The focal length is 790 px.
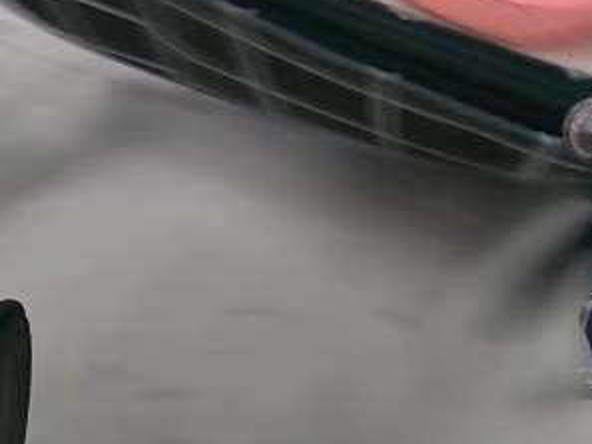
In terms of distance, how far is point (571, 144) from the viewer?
0.519ft

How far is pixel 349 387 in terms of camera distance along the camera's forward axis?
0.662ft

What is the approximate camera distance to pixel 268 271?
237mm

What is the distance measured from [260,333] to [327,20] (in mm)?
87

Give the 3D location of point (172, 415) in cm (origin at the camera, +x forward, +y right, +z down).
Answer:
(18.9, -3.0, 4.7)

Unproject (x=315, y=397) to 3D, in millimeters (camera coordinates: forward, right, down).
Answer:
(198, 5, 44)

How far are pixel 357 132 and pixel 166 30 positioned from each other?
5.9 cm

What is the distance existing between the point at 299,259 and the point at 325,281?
0.012 meters

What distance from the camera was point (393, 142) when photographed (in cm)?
21.0

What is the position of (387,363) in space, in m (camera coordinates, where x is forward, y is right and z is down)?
(0.209, 0.024, 0.037)

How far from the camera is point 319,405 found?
0.196m

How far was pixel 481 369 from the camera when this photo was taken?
0.683 ft

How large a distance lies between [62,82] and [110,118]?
4.0 cm

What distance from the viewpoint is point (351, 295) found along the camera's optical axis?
23.0 centimetres

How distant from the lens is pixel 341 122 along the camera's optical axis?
217mm

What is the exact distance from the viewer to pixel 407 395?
20.0 cm
